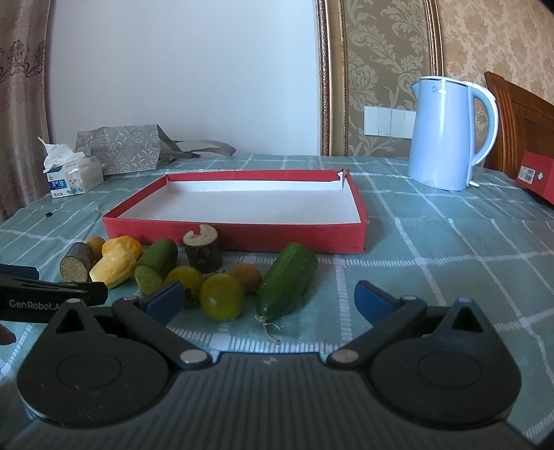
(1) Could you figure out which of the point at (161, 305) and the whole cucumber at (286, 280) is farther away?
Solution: whole cucumber at (286, 280)
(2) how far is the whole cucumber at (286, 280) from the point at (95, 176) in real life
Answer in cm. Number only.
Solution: 58.7
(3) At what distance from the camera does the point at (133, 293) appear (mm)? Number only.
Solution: 210
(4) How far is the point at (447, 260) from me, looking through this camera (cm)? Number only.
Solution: 23.1
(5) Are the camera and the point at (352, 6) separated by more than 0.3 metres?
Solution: Yes.
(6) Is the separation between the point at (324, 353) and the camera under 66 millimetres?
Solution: No.
